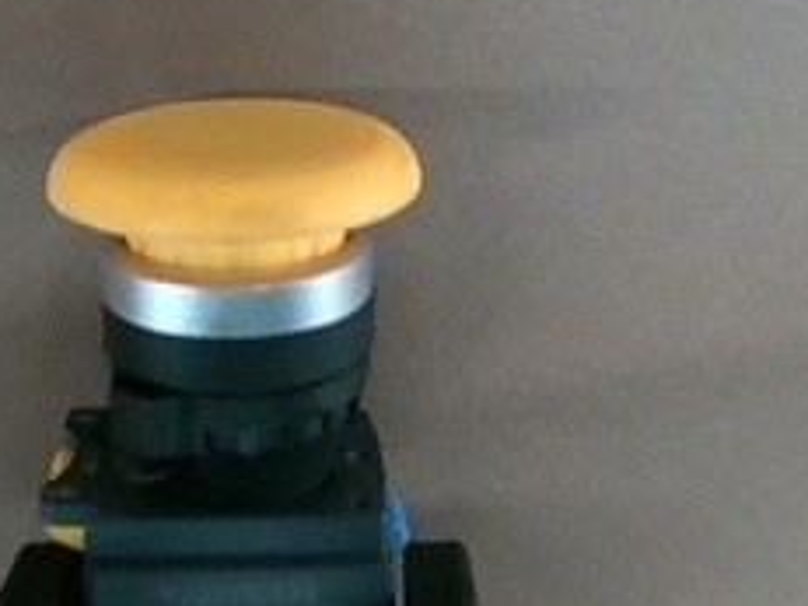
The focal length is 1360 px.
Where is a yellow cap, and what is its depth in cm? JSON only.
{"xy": [239, 187], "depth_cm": 14.4}
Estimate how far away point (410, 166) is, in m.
0.151
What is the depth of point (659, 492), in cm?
17.6
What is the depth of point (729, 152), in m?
0.168
